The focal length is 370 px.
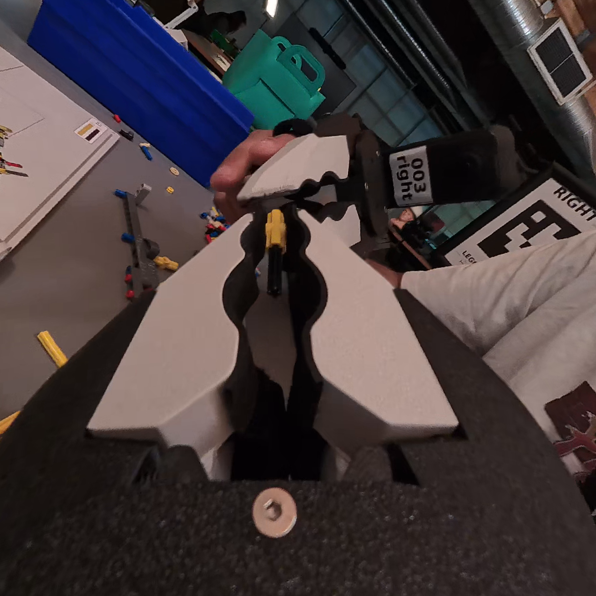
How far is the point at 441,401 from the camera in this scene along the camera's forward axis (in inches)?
2.87

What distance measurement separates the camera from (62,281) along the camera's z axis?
0.715 ft

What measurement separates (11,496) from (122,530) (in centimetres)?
2.1

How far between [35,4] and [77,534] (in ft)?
2.43

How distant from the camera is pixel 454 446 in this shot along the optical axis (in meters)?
0.07

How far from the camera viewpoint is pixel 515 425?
0.07 meters

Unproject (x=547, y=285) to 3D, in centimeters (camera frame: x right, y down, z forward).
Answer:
(28.7, -2.1, 44.0)

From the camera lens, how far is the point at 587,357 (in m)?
0.38

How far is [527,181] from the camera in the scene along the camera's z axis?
2.577 feet

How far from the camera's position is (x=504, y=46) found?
3409mm

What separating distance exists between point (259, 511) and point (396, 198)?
253 mm

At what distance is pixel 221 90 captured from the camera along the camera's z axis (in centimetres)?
59.6

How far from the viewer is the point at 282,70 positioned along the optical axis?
121.4 cm

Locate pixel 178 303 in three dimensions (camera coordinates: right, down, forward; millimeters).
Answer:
(-30, 0, 91)

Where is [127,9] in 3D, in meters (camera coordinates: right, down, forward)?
(-0.268, -0.456, 0.510)
